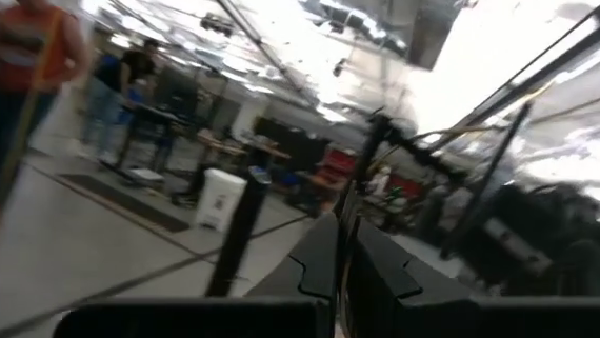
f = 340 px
> The surface at [313, 147] is how far from the surface at [221, 150]?
A: 1.5 meters B: 0.9 meters C: 2.7 meters
A: 1.5 meters
> The surface at [321, 260] is how far from the surface at [59, 142]?
A: 5.3 meters B: 3.0 meters C: 9.6 meters D: 17.2 meters
A: 5.3 meters
> The surface at [371, 273] is how far from the surface at [335, 130]?
A: 5.5 meters B: 2.5 meters
A: 5.5 meters
> which of the surface at [313, 147] and the surface at [321, 260] does the camera see from farther away
A: the surface at [321, 260] B: the surface at [313, 147]
B: the surface at [313, 147]
